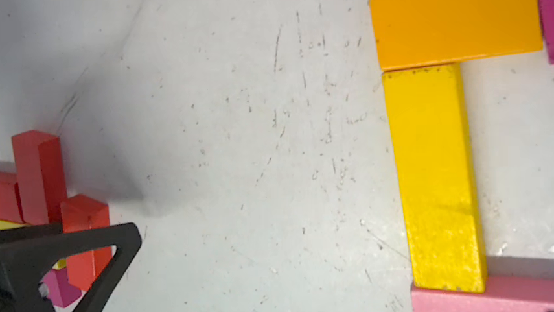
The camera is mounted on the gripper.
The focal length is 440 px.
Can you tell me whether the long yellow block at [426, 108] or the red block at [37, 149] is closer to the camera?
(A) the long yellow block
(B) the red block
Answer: (A)
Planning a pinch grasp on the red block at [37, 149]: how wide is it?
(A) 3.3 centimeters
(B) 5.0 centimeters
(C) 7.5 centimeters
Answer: (A)
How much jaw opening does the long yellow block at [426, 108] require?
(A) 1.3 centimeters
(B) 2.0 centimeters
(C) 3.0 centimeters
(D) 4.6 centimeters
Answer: (C)
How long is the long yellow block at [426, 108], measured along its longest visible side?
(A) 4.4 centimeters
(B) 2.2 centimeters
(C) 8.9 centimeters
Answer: (C)
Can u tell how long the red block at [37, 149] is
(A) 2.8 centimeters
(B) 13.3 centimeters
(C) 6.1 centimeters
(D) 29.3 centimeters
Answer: (C)
